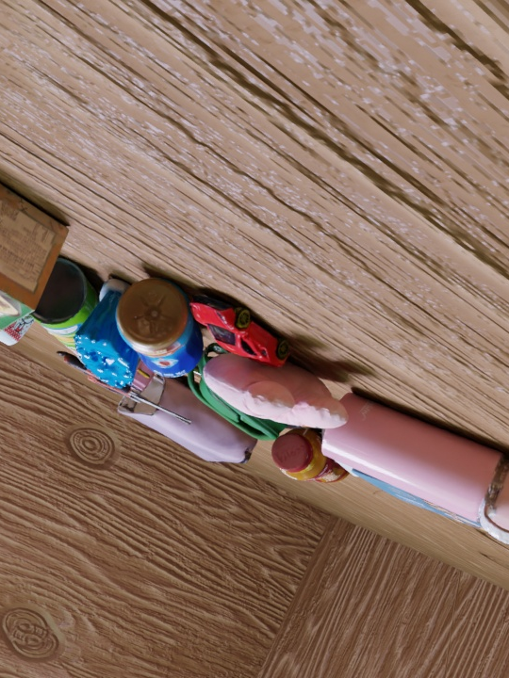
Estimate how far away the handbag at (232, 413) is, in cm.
92.7
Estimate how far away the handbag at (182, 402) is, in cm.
141.8
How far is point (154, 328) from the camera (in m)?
0.783
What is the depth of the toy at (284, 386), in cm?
77.0
